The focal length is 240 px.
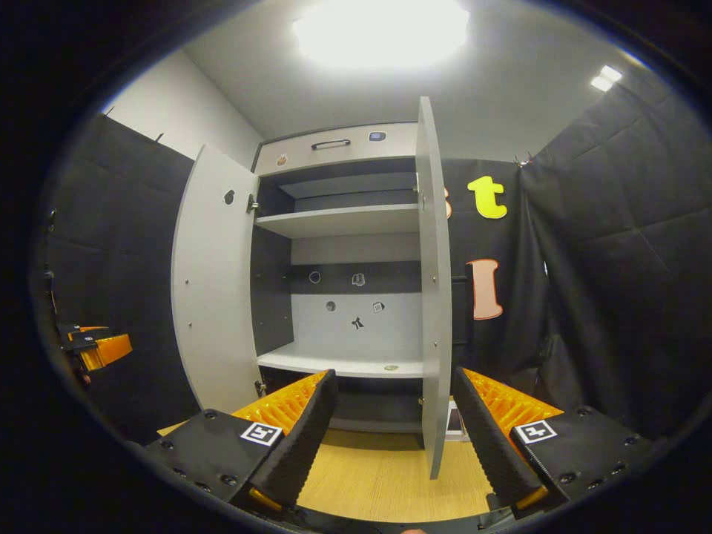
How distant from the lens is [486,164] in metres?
1.102

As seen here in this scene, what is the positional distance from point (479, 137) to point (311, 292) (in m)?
1.689

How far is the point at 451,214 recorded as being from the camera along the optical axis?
3.672 feet

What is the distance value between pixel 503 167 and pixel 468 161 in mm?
215

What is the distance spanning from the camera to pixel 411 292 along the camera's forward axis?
807 mm

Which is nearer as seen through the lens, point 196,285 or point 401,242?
point 196,285

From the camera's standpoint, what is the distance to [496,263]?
3.334ft

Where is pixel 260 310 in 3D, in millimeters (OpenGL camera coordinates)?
(-299, -147, -689)

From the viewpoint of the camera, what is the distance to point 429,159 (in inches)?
11.10

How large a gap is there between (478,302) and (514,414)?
1081 millimetres

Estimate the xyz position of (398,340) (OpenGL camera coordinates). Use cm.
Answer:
(14.5, -29.8, -80.2)

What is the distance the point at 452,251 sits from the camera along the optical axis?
1087 mm

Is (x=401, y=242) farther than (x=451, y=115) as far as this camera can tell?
No

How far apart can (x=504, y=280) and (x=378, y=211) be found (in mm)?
819

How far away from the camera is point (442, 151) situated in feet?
4.099

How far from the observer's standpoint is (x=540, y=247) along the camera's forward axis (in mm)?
885

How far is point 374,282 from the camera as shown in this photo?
0.846 metres

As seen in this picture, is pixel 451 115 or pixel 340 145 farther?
pixel 451 115

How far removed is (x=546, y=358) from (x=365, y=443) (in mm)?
921

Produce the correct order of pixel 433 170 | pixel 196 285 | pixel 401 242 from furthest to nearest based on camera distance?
1. pixel 401 242
2. pixel 196 285
3. pixel 433 170

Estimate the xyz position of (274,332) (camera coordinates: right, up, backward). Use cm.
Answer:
(-28.3, -24.5, -74.8)

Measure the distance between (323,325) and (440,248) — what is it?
719 millimetres

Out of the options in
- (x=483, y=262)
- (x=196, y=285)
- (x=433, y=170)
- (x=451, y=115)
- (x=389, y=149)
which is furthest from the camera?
(x=451, y=115)
